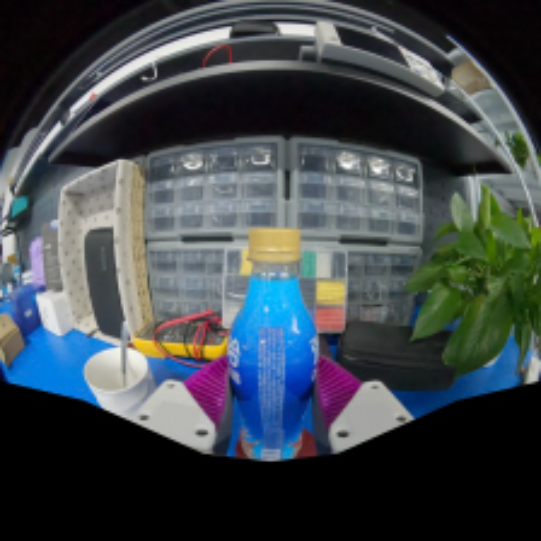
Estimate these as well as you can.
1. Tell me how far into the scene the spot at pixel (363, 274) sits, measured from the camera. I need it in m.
I'd say 0.369m.
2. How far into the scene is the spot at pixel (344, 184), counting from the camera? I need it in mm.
That's 334mm.
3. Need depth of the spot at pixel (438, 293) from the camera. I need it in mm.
207mm, roughly.
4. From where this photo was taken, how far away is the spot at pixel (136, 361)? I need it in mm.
I'd say 179mm.
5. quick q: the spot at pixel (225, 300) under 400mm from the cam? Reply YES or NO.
YES
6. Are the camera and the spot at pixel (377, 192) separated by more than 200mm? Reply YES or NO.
YES
